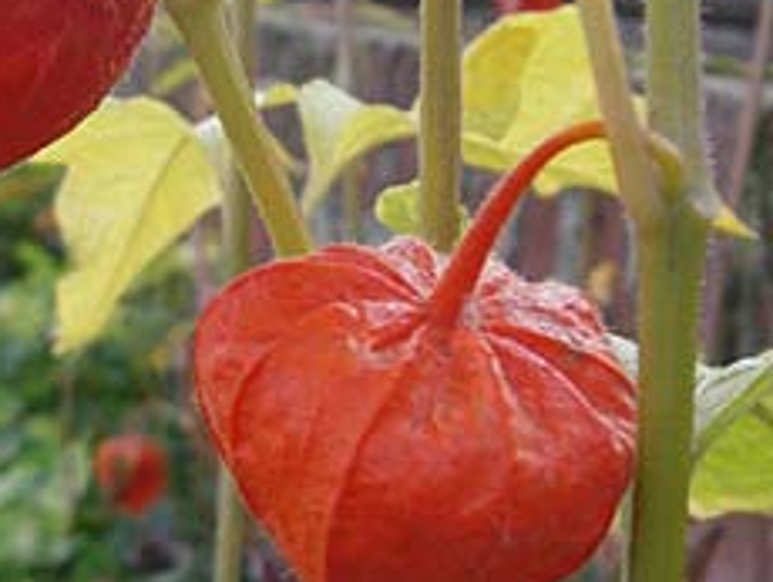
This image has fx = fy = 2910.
<question>Relative to the camera, is the yellowing leaf at (x=539, y=102) farther off than the small red fruit at (x=418, y=418)? (Y/N)</question>
<answer>Y</answer>
<question>how far the spot at pixel (x=435, y=297) from the yellowing leaf at (x=539, y=102)
In m, please.</question>
<answer>Roughly 0.129 m</answer>
<question>In this picture, how far from the camera is the plant stem at (x=438, y=18)? In m, please.</question>
<answer>Roughly 0.327 m</answer>
<question>The spot at pixel (x=435, y=297) vs the yellow leaf at (x=122, y=203), which is nearer the lens?</question>
<answer>The spot at pixel (x=435, y=297)</answer>
<question>What's the straight distance from the small red fruit at (x=418, y=418) over to the plant stem at (x=438, y=18)? In m, please.</question>
<answer>Roughly 0.051 m</answer>
<question>Is the spot at pixel (x=364, y=566) at less than 0.1 m from the camera? (Y/N)</question>
<answer>N</answer>
<question>Depth to the spot at pixel (x=28, y=129), please. In m, please.</question>
<answer>Roughly 0.317 m</answer>
<question>Checking: how far is the spot at pixel (x=378, y=412) from my camera right now? In m, please.</question>
<answer>Roughly 0.300 m</answer>
